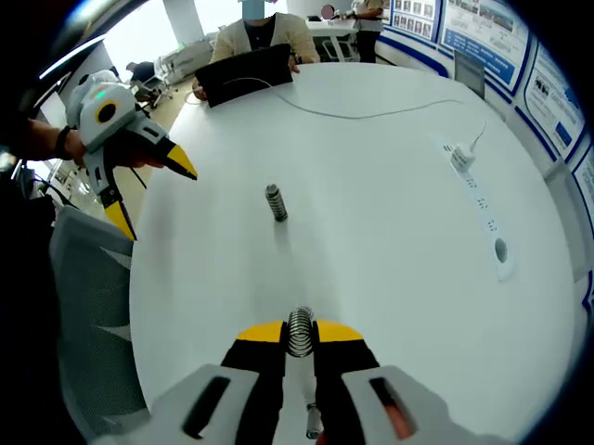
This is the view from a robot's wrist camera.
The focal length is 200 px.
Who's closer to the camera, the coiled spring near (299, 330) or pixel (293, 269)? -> The coiled spring near (299, 330).
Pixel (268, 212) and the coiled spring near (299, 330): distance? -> Approximately 16.7 centimeters.
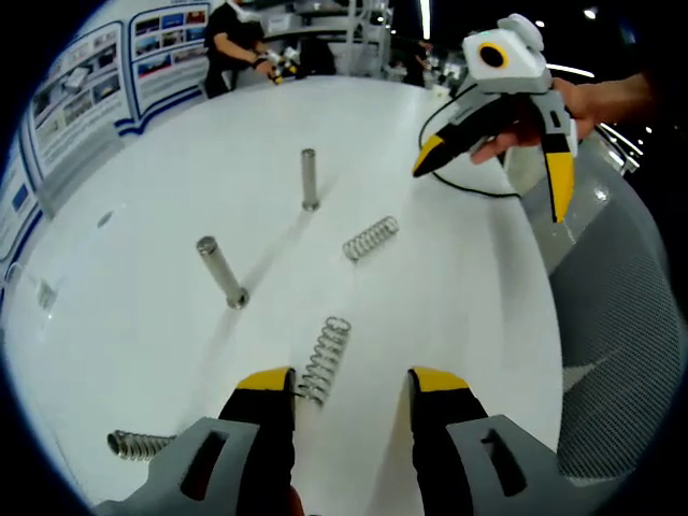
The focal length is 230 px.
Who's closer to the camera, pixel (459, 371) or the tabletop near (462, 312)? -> Pixel (459, 371).
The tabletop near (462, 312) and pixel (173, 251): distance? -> Approximately 25.7 centimeters.
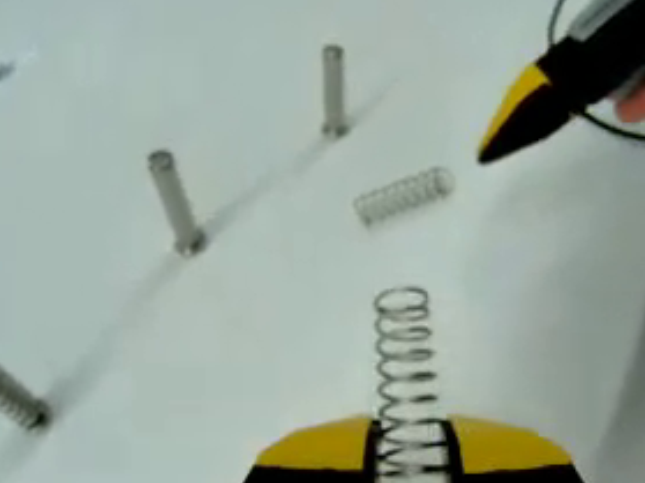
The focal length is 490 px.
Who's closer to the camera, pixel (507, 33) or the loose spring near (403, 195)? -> The loose spring near (403, 195).
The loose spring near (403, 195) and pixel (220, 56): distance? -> Approximately 20.9 centimeters.
